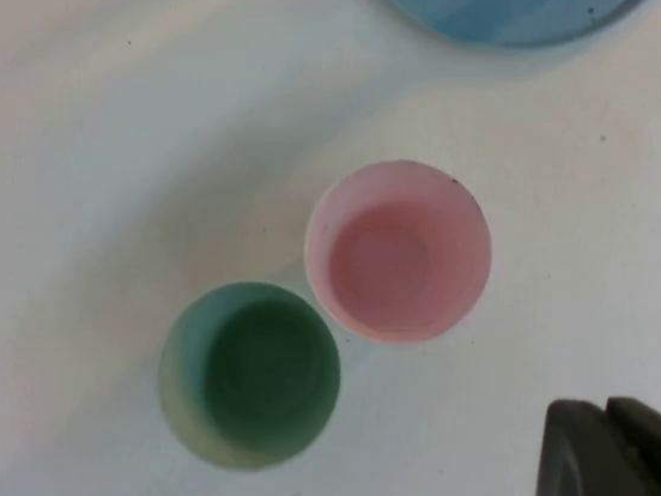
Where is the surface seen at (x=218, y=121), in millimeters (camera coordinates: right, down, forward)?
(-60, -68, 392)

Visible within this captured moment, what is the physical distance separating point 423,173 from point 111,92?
0.189 meters

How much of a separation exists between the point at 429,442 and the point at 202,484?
0.122 meters

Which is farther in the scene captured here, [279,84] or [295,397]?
[279,84]

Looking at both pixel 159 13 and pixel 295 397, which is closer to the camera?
pixel 295 397

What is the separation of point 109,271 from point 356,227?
0.135 m

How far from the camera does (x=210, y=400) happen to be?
340 millimetres

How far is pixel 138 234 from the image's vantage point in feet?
1.272

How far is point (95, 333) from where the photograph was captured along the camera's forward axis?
38.3 cm

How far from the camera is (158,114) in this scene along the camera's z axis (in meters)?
0.393

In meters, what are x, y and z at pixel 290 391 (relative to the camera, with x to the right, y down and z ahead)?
(-0.020, 0.071, 0.355)

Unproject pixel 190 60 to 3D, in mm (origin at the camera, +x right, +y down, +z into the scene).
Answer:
(-76, -102, 396)

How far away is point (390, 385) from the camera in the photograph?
0.375 m

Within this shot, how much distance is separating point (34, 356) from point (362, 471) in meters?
0.184

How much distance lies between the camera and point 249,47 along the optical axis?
0.396m

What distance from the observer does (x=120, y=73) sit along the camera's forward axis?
39.6 centimetres

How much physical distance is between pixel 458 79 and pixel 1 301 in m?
0.271

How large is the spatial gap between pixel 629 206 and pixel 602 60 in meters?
0.079

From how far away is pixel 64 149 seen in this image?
39.2 centimetres

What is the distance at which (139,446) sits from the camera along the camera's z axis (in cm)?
37.8
